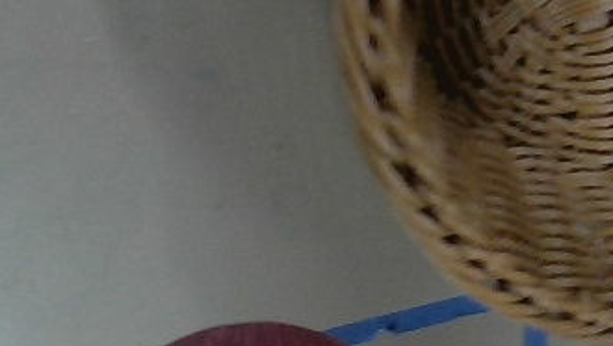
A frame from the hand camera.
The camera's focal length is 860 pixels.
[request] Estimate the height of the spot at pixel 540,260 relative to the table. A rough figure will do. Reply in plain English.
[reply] The spot at pixel 540,260 is 2 inches above the table.
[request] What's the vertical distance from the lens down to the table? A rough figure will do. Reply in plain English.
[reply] The camera is 12 inches above the table.
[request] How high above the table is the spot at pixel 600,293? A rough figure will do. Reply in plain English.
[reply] The spot at pixel 600,293 is 2 inches above the table.
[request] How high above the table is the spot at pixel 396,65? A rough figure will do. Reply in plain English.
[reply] The spot at pixel 396,65 is 3 inches above the table.
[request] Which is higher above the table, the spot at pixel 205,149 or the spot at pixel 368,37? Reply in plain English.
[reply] Of the spot at pixel 205,149 and the spot at pixel 368,37, the spot at pixel 368,37 is higher.
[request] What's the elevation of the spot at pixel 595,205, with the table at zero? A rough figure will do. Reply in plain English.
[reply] Relative to the table, the height of the spot at pixel 595,205 is 1 inch.
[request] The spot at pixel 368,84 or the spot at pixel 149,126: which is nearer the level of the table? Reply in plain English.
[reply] Of the spot at pixel 368,84 and the spot at pixel 149,126, the spot at pixel 149,126 is lower.
